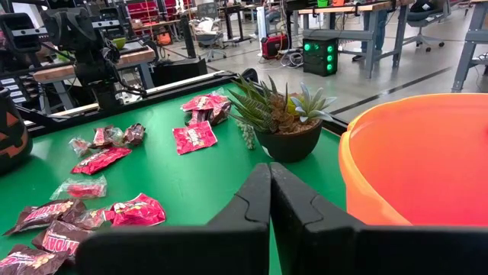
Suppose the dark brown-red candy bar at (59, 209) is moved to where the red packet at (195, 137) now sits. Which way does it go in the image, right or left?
right
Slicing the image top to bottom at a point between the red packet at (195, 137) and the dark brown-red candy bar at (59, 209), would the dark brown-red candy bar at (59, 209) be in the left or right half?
left
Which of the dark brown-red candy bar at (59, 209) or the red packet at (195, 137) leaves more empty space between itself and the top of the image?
the dark brown-red candy bar
